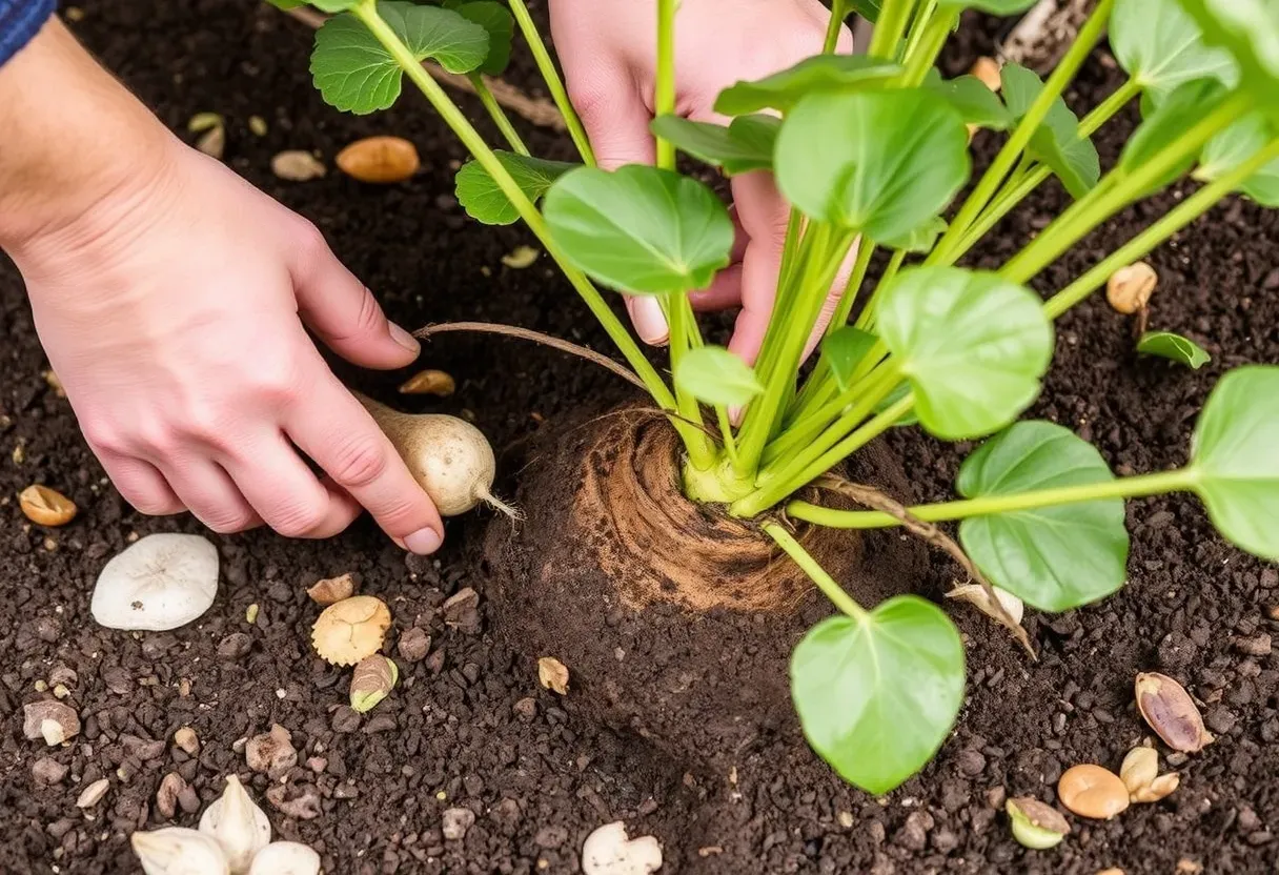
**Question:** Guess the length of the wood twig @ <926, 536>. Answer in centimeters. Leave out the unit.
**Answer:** 8.3

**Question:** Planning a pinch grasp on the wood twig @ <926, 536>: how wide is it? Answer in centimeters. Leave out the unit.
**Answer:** 0.5

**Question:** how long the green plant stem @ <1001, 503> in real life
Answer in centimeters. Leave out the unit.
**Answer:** 11.5

